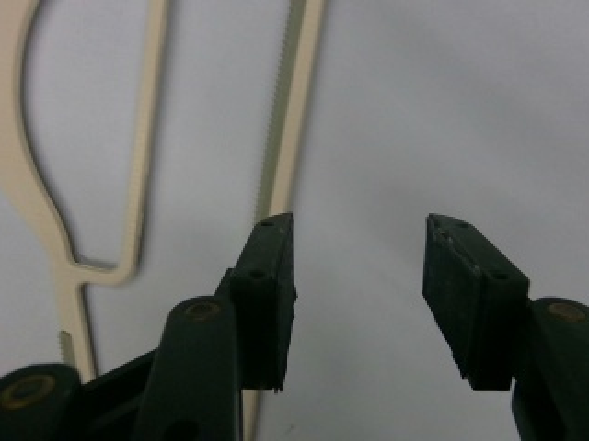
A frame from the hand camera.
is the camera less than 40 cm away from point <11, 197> yes
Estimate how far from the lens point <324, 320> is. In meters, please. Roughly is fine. 0.17 m
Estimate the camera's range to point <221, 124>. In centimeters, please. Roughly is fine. 16 cm
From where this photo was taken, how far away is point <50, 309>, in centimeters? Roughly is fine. 18 cm
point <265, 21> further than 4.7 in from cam yes
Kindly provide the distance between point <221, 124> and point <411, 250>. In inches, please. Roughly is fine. 4 in
